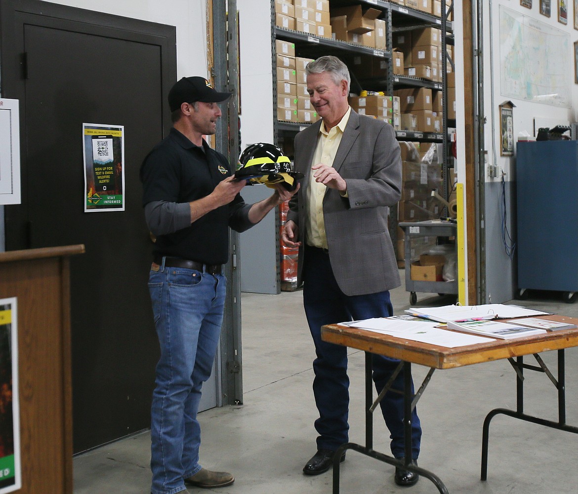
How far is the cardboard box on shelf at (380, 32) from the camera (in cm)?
819.5
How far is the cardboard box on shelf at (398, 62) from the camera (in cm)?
867.2
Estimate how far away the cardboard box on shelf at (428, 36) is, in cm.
900.8
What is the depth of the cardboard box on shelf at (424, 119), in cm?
890.6
